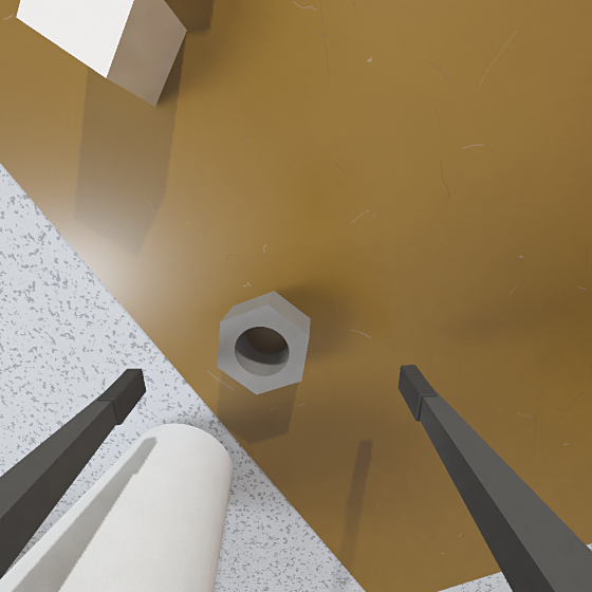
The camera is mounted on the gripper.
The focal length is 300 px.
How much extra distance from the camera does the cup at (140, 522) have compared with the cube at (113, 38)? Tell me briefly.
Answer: Something like 2.3 cm.
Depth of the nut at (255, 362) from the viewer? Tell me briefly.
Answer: Roughly 14.3 cm from the viewpoint.
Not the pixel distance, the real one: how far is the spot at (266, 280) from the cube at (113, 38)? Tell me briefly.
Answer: About 9.7 cm, straight-line.
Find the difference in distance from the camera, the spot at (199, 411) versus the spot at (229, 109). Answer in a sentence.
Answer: Depth difference is 4.8 cm.
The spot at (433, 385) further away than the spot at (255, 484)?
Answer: no
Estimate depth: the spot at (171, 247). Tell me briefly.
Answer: About 14.0 cm.
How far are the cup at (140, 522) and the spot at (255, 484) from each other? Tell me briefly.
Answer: Estimated: 8.3 cm.
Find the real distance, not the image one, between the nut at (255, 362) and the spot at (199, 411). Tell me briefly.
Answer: About 5.5 cm apart.
